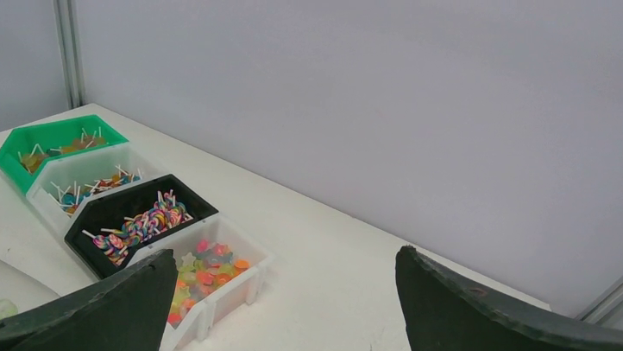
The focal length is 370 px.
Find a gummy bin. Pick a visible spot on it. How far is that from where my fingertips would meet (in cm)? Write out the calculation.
Where the fingertips would meet: pixel (284, 255), depth ≈ 14.9 cm
Gummy bin: pixel (52, 134), depth ≈ 67.6 cm
Ahead = object depth - fingertip depth = 67.6 - 14.9 = 52.7 cm
Right of the fingertips ≈ -43.0 cm
Down from the fingertips ≈ -15.7 cm
Total distance = sqrt(ahead^2 + right^2 + down^2) = sqrt(52.7^2 + (-43.0)^2 + (-15.7)^2) = 69.8 cm
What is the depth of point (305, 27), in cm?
62.0
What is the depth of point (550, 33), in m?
0.486
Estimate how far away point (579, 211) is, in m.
0.574
